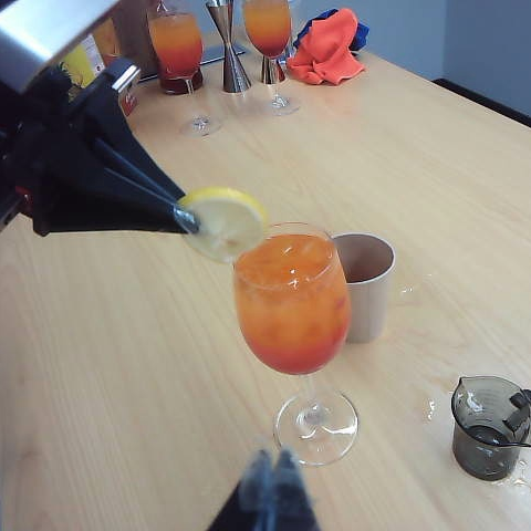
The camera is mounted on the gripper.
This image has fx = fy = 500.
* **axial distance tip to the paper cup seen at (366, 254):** 36.9 cm
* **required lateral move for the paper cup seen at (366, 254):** Right
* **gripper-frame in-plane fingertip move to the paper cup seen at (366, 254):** 4.5 cm right, 17.1 cm down
